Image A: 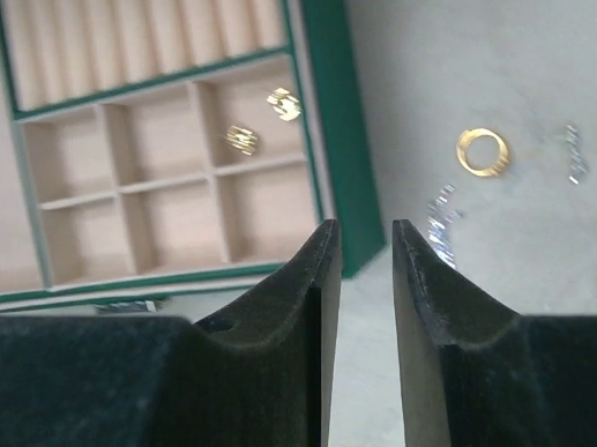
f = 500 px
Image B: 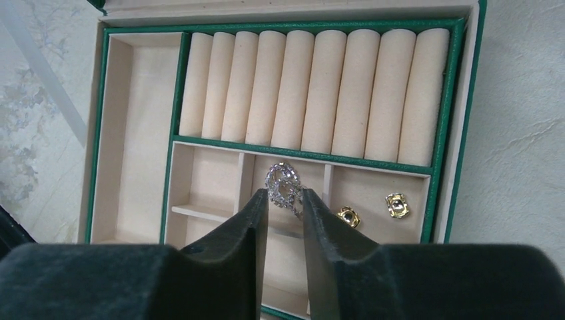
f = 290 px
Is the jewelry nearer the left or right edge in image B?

right

